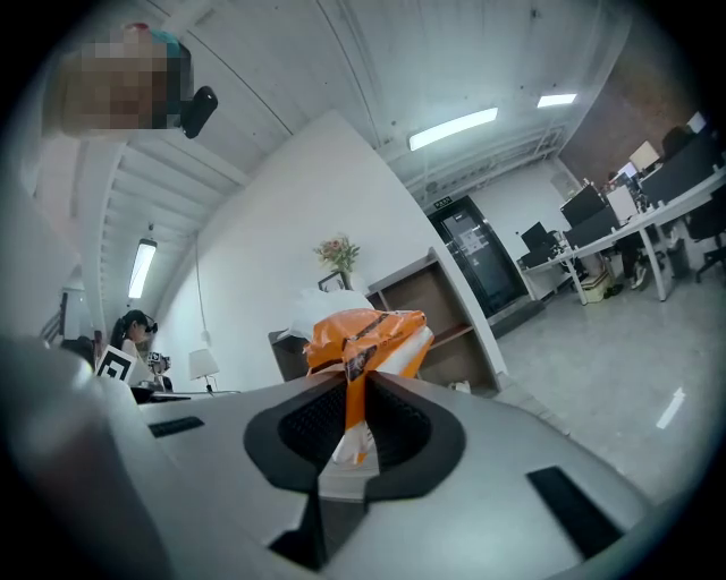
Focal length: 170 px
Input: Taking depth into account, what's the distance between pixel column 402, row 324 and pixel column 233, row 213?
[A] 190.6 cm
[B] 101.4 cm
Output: A
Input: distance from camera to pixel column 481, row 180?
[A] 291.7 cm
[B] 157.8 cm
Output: A
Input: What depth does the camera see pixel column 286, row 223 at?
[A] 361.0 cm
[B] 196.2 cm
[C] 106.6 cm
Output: C
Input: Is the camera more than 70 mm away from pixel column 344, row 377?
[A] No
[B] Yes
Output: B
